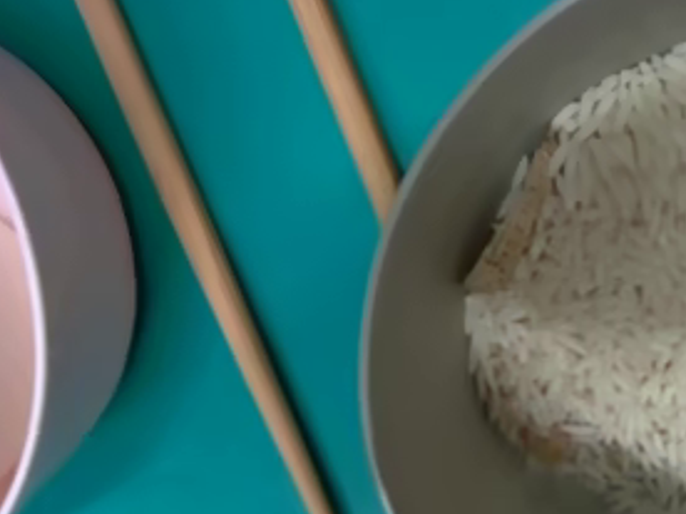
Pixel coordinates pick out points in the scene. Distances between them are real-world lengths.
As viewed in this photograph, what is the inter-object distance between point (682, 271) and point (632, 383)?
2.2 centimetres

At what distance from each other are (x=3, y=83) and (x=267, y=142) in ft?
0.149

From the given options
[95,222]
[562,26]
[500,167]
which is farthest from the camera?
[95,222]

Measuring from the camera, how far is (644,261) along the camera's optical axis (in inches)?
5.20

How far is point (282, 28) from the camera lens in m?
0.162

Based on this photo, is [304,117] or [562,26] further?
[304,117]

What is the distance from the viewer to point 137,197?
0.175 meters

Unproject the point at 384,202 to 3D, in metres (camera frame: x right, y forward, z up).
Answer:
(0.009, 0.158, 0.010)

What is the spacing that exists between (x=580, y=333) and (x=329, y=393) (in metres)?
0.056

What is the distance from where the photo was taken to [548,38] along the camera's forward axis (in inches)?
4.25

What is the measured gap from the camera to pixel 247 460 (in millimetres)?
177

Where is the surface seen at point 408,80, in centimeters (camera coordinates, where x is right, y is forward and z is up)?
(1.3, 15.6, 3.3)

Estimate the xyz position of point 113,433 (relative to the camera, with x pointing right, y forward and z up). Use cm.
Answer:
(-4.9, 18.5, -3.9)

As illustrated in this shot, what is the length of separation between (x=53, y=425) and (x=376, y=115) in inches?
3.13

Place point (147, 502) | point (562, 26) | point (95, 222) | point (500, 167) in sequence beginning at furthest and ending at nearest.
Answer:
point (147, 502) → point (95, 222) → point (500, 167) → point (562, 26)

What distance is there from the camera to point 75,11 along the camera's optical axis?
0.174 metres

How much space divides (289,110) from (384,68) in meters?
0.020

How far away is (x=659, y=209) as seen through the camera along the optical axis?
0.130 meters

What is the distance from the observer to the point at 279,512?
0.578 ft

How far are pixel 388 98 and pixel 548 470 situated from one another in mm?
76

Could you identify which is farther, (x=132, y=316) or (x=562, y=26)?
(x=132, y=316)

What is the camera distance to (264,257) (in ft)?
0.555

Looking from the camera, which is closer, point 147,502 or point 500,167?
point 500,167
